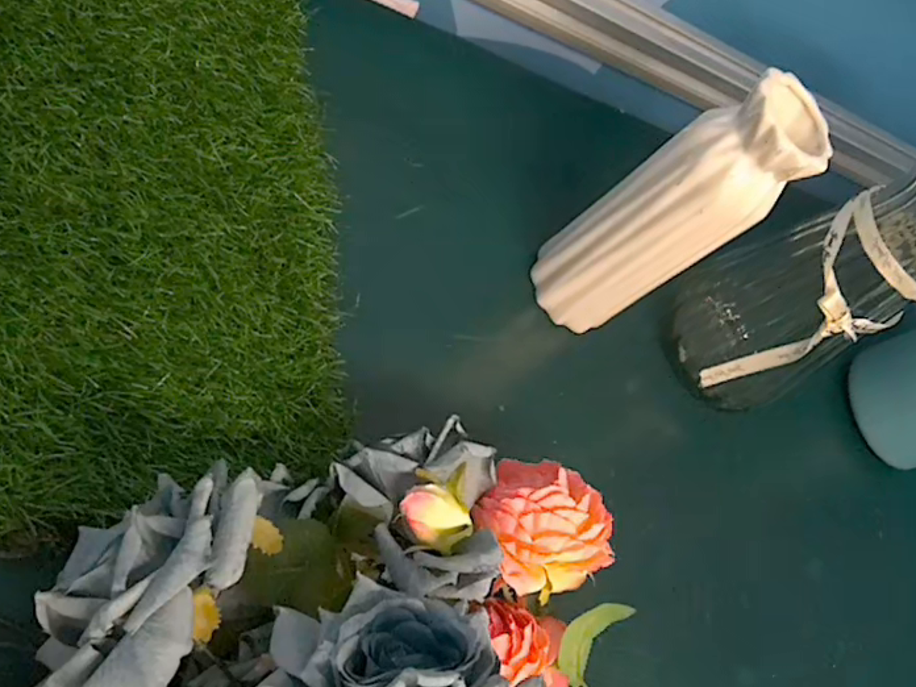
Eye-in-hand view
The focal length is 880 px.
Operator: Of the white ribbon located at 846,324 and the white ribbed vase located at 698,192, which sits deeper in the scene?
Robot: The white ribbon.
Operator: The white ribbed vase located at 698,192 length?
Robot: ~17.8 cm.
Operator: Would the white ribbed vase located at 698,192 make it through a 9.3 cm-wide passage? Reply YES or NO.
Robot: YES.
